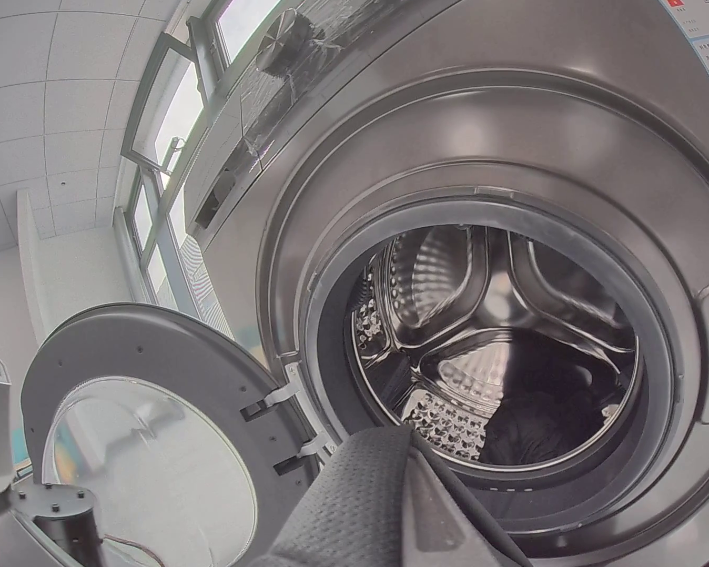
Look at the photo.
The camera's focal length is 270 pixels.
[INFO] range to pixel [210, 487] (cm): 22.9
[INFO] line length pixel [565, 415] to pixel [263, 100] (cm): 53.0
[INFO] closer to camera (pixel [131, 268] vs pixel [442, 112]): pixel [442, 112]
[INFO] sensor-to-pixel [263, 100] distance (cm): 21.2
